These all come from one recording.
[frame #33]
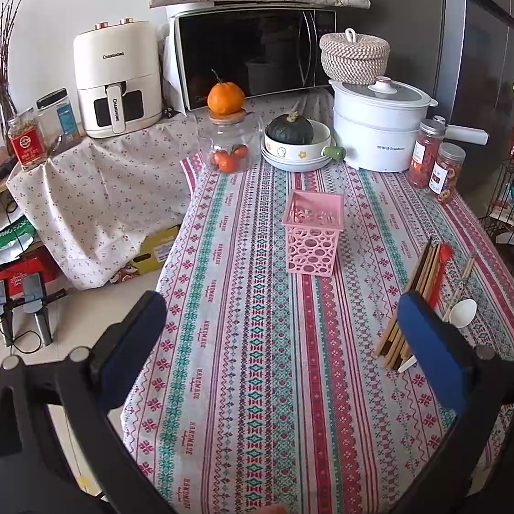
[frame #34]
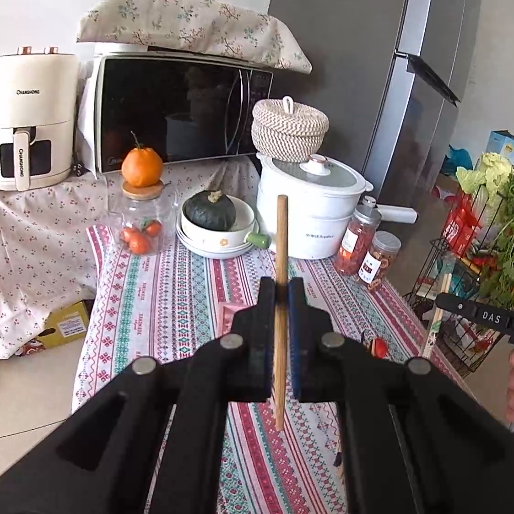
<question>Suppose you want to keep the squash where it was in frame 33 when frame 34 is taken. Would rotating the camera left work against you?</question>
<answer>No</answer>
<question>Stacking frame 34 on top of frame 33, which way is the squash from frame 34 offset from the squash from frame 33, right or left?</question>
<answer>Left</answer>
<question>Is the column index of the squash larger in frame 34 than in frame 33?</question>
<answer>No</answer>
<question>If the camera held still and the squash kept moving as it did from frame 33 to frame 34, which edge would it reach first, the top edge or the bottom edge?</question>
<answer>The bottom edge</answer>
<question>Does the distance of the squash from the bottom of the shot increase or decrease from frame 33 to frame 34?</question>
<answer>Decrease</answer>
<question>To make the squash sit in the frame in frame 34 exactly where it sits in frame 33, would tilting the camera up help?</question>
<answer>No</answer>
